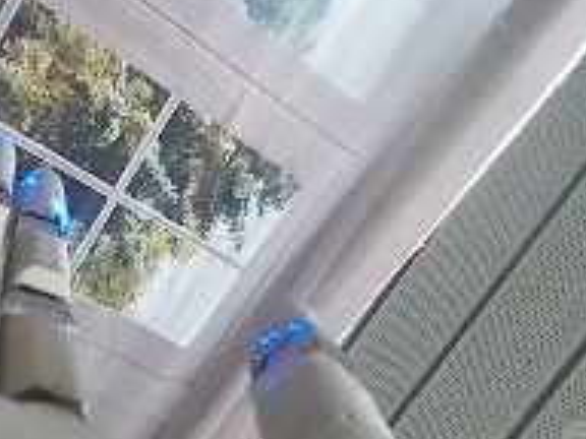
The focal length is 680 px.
- the surface at (230, 364) or the surface at (483, 321) in front: The surface at (230, 364).
- closer: the surface at (557, 135) or the surface at (114, 239): The surface at (114, 239).
- the surface at (474, 382) depth (from camera): 1.52m.
